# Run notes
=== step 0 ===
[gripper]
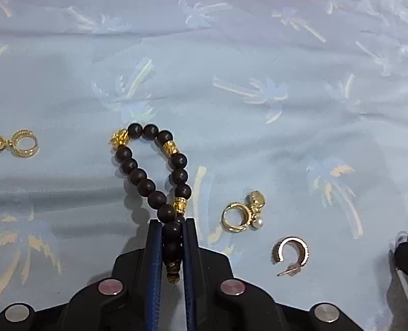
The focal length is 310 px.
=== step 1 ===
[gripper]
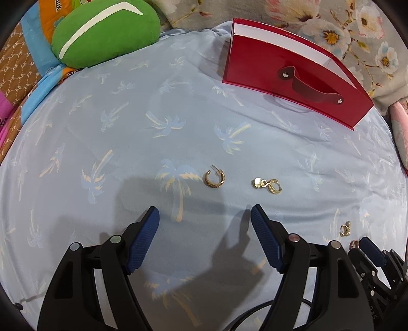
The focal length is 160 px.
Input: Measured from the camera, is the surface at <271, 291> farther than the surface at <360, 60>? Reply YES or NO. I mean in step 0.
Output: NO
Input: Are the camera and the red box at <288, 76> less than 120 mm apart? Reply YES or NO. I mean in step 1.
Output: NO
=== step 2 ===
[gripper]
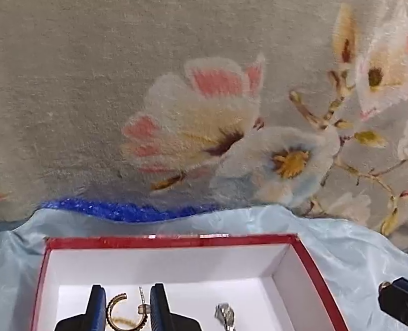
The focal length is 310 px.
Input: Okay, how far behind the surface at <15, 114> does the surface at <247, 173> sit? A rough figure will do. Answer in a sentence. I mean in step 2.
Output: My estimate is 162 mm.
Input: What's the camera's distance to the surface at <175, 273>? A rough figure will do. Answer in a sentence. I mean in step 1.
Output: Its depth is about 98 mm.
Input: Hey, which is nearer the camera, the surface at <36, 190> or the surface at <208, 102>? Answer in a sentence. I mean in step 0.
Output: Pretty sure it's the surface at <36, 190>.
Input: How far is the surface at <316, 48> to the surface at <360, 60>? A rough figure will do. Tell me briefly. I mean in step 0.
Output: approx 53 mm
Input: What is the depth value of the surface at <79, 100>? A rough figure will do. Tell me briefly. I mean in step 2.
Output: Approximately 337 mm.
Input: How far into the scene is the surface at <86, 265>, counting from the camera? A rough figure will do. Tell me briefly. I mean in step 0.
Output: Maybe 122 mm.
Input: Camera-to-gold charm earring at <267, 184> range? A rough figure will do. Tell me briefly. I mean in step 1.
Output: Roughly 142 mm.
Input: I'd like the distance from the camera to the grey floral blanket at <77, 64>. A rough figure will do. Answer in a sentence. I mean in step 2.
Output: The grey floral blanket at <77, 64> sits about 310 mm away.
